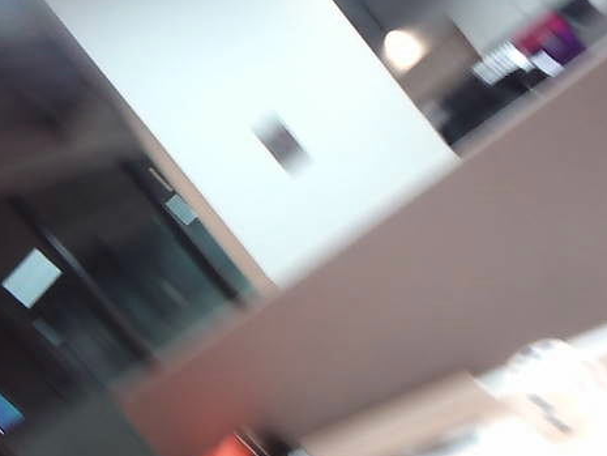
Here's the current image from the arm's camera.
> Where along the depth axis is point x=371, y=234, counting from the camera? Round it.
about 3 feet
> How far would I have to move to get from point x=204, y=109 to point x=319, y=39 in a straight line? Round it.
about 2 feet
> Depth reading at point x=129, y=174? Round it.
about 15 feet
